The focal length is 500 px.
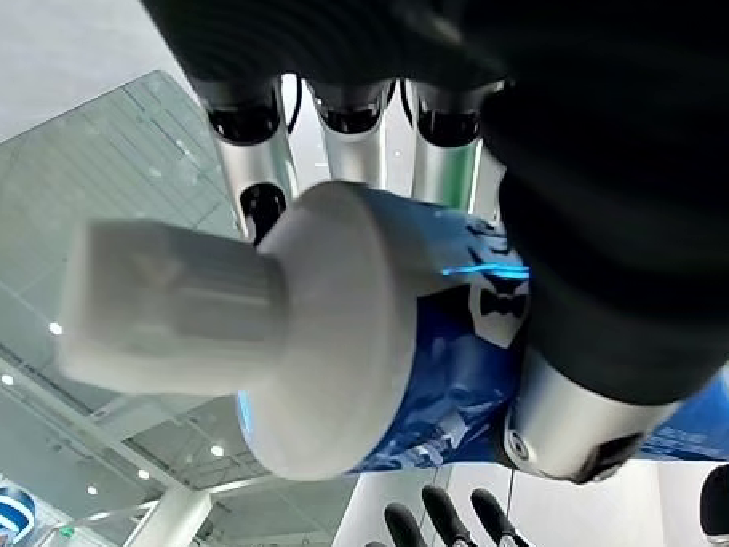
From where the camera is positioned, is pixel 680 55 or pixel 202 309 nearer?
pixel 680 55

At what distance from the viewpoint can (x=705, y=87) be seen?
48 mm

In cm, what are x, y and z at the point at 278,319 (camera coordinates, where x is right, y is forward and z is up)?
(-1.2, 7.4, -0.7)

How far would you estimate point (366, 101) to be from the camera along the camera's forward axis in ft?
0.400

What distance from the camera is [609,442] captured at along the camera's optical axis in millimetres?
80

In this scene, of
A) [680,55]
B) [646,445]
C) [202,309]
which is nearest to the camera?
[680,55]

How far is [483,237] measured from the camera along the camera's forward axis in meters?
0.085

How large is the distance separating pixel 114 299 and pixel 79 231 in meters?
0.010

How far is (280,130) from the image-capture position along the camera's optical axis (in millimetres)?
123

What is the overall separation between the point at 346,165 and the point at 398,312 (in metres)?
0.078

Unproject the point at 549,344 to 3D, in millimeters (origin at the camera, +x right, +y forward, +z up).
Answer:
(29, 75, -11)

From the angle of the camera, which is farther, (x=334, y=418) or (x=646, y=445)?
(x=646, y=445)

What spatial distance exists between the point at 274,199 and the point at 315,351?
0.069m

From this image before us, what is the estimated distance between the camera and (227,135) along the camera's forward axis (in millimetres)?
118

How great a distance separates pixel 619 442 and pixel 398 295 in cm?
4.8

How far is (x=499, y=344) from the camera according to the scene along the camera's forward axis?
0.265 feet

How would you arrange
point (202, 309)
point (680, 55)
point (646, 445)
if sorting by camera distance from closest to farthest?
point (680, 55) → point (202, 309) → point (646, 445)

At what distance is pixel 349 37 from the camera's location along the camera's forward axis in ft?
0.233

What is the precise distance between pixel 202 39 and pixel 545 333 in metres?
0.066

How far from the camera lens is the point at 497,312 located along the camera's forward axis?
8.0 centimetres

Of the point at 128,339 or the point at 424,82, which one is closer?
the point at 128,339

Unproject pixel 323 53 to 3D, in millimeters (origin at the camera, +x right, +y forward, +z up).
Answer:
(-5, 75, 30)
